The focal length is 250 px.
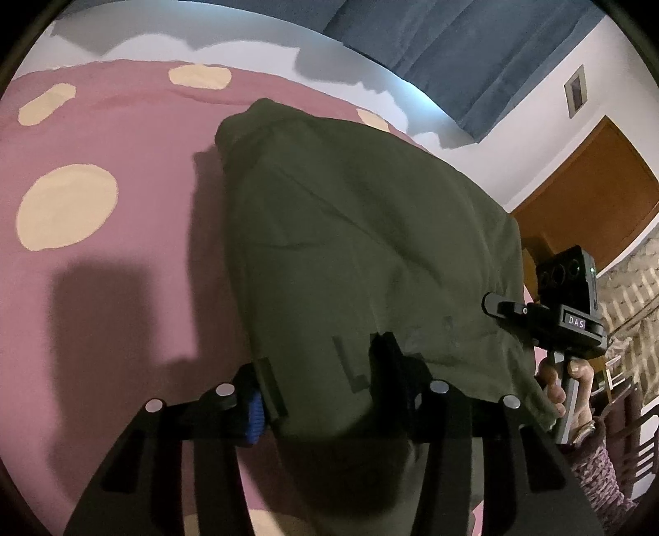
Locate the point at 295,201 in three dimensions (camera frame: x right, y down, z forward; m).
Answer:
(-0.018, -0.039, 0.128)

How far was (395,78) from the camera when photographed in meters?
0.621

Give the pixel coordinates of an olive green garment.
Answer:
[363,231]

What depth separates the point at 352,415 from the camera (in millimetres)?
77

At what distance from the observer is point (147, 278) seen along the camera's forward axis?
0.407ft

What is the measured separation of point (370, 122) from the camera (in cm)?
47.5

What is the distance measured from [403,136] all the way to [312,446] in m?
0.697

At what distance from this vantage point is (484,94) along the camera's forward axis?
59.5 cm

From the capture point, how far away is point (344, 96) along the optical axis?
2.124ft

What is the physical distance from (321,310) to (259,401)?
0.139 ft

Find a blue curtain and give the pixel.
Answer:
(453, 54)

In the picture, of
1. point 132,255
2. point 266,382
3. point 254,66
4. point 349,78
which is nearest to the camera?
point 266,382

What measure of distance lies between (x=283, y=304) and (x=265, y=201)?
57mm

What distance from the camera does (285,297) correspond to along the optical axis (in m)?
0.099

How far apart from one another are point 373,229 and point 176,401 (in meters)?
0.150

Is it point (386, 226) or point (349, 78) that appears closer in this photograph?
point (386, 226)

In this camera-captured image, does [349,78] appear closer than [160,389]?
No

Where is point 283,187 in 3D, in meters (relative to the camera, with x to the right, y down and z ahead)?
(-0.025, -0.047, 0.129)

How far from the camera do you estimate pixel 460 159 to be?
1.094 metres

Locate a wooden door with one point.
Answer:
(589,198)

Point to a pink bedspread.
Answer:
(103, 289)
